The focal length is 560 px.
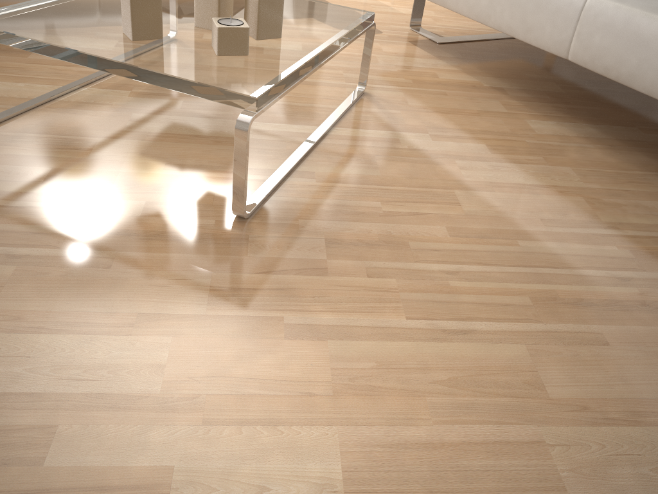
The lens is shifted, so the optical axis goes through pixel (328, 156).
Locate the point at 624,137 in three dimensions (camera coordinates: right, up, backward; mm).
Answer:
(864, 57, -1646)

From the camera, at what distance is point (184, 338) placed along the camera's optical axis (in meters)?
0.82

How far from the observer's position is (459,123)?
5.26ft

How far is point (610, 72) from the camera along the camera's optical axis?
4.88 feet

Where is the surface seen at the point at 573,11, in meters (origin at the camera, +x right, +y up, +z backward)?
(0.67, 0.40, -1.55)

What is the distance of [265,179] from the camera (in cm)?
122

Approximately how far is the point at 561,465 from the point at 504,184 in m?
0.70

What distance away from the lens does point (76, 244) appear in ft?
3.18

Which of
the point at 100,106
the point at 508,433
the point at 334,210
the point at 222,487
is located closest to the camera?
the point at 222,487

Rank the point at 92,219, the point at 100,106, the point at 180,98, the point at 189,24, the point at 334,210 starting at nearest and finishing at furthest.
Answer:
the point at 92,219 → the point at 334,210 → the point at 189,24 → the point at 100,106 → the point at 180,98

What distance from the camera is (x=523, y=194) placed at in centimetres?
129

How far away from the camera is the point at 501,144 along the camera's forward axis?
1511mm

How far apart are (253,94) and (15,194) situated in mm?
507

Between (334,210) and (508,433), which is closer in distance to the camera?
(508,433)

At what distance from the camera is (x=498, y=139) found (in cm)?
154

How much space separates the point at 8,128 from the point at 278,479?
1.03m

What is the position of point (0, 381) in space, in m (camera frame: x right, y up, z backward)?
(-0.42, -0.29, -0.72)

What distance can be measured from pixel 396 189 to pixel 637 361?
554 mm

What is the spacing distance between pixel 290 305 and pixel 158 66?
51cm

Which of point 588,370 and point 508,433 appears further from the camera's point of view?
point 588,370

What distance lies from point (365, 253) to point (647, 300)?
20.1 inches

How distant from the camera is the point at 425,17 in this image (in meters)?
2.62

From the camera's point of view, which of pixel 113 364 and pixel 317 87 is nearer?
pixel 113 364
